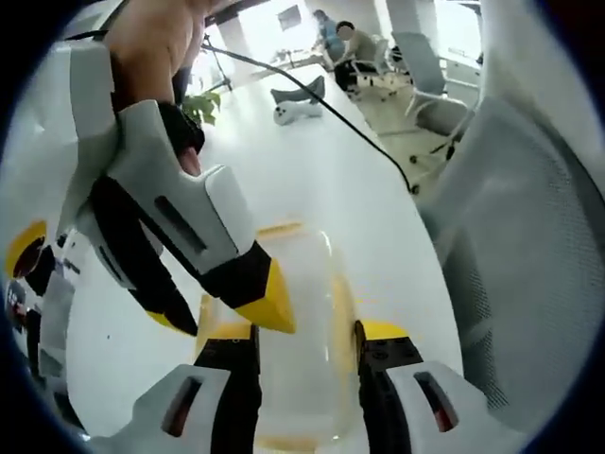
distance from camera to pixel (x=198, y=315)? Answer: 8.5 in
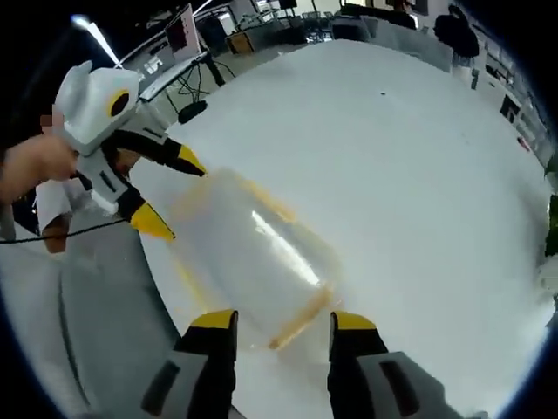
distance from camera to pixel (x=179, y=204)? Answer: 11.6 in
